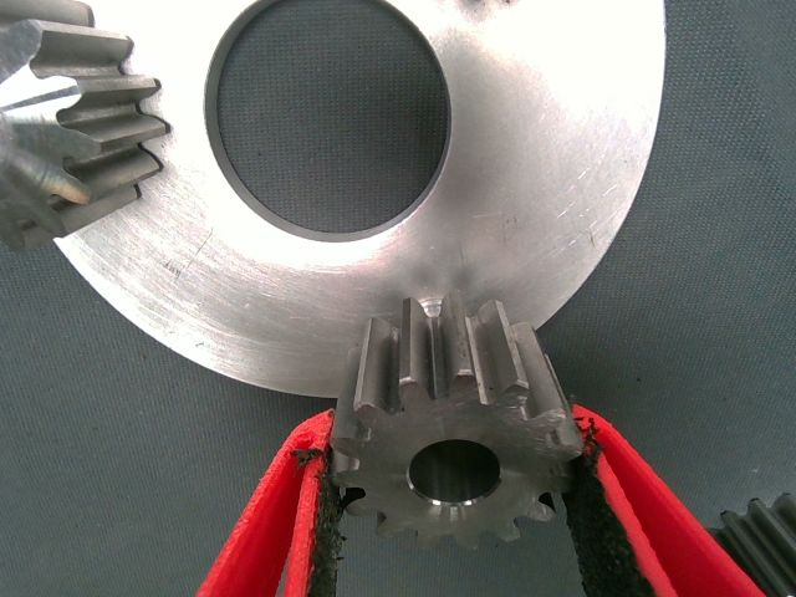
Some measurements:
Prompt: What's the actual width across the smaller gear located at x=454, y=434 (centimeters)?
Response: 4.0 cm

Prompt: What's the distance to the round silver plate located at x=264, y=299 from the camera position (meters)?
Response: 0.114 m

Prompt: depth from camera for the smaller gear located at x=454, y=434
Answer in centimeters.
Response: 7.5 cm

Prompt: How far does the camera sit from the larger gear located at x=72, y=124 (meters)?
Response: 0.075 m

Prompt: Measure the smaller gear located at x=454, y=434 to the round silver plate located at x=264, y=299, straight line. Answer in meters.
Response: 0.061 m

